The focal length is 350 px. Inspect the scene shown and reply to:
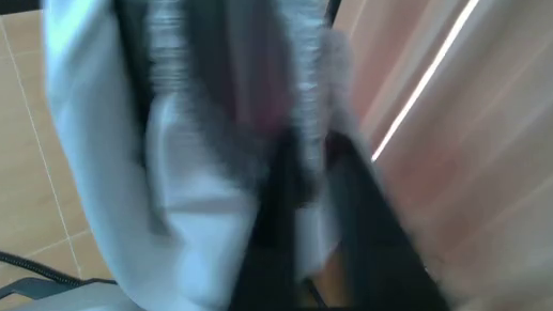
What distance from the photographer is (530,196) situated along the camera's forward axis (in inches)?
23.68

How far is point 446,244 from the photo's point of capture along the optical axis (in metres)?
0.842

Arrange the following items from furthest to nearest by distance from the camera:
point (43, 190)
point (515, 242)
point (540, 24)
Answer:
point (43, 190) → point (515, 242) → point (540, 24)

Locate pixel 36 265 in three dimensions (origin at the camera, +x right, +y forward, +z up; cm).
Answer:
(-62.1, 91.8, -28.6)

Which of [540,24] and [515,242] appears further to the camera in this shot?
[515,242]

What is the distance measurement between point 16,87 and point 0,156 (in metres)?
0.284

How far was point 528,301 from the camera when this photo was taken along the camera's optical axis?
70.5 centimetres

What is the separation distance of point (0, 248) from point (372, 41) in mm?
1072

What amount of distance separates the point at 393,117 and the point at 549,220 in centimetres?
36.2

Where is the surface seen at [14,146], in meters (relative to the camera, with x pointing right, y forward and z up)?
(-0.812, 1.100, 0.027)

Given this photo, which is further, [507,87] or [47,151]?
[47,151]

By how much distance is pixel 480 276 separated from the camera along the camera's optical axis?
2.571 ft

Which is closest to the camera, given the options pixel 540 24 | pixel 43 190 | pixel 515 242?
pixel 540 24

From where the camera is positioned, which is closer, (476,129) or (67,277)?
(476,129)

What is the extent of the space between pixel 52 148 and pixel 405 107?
3.459ft

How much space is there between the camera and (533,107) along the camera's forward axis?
0.529 m

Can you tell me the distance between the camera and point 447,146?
71.0cm

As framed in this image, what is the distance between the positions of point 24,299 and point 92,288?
5.01 inches

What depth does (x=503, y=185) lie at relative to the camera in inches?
25.14

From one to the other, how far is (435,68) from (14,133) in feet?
4.053

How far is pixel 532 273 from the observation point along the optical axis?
669 millimetres

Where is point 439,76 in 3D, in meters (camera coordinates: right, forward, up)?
(0.309, 0.648, 0.150)

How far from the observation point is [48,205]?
39.85 inches
